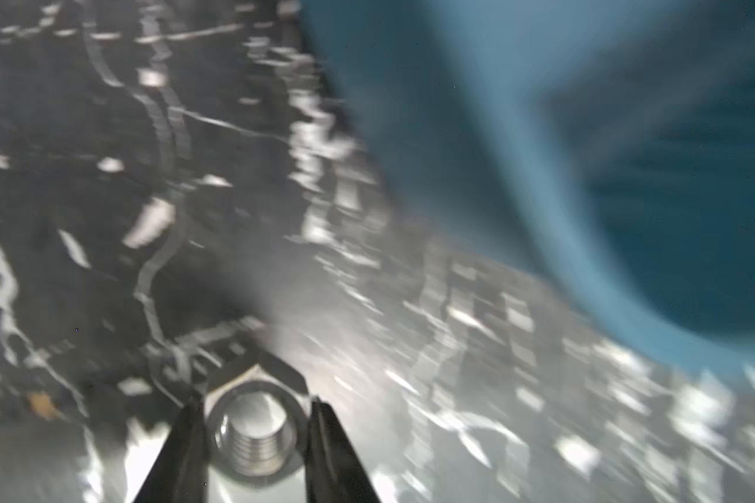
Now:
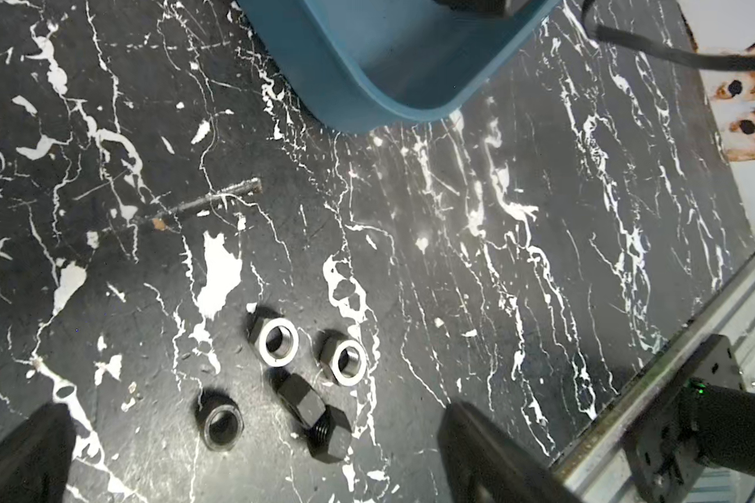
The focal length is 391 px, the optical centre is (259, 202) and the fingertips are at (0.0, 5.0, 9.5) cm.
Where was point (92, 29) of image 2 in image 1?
out of view
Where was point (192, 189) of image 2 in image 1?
[116, 339]
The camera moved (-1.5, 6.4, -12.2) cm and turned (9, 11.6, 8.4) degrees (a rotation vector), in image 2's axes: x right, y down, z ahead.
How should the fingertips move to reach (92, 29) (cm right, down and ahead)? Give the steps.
Same point in image 1: out of view, so can't triangulate
Depth by eye ≈ 20.2 cm
Right of the camera ≈ -8.6 cm
Down from the camera ≈ -8.4 cm
Offset = (right, down, depth) − fingertips = (-8.6, -8.4, 20.2) − (0.0, 5.0, 9.5) = (-8.6, -13.4, 10.7) cm
Between the fingers? no
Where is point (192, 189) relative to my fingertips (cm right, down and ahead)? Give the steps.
Same point in image 1: (116, 339)
Lens distortion: small
Corrected for the turn = (116, 339) rotated by (-9, -11.6, -8.4) degrees = (33, 462)
Disparity in y = 462 − 189 = 273 px
Pixels from centre = 462 − 202 = 260 px
Depth = (focal length × move down − pixels from centre × move ahead) / disparity = (391 × 6.4 − 260 × (-12.2)) / 273 = (2502.4 − (-3172)) / 273 = 5674.4 / 273 = 20.8 cm
Right of the camera = (x − centre x) × depth / focal length = (192 − 259) × 20.8 / 391 = -3.6 cm
Down from the camera = (y − centre y) × depth / focal length = (189 − 202) × 20.8 / 391 = -0.7 cm
Offset = (right, down, depth) − fingertips = (-3.6, -0.7, 20.8) − (0.0, 5.0, 9.5) = (-3.6, -5.7, 11.3) cm
Between the fingers? no
